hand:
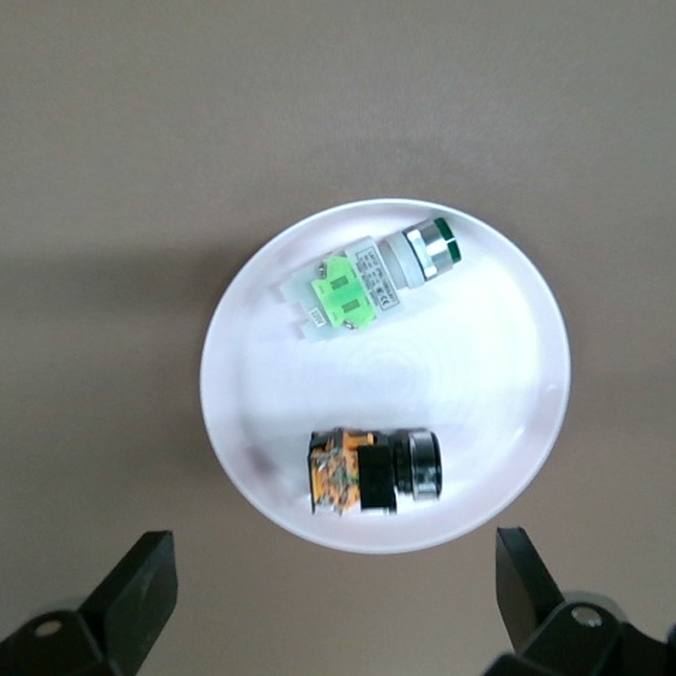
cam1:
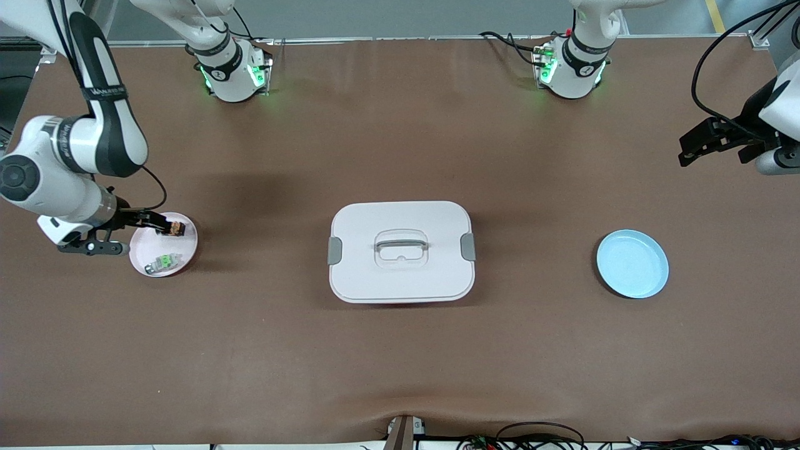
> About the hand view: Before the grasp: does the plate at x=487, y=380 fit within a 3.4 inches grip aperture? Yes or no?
No.
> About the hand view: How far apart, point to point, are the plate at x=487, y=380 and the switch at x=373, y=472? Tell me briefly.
Close to 3.1 inches.
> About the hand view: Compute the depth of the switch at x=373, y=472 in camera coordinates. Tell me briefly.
That's 10.6 inches.
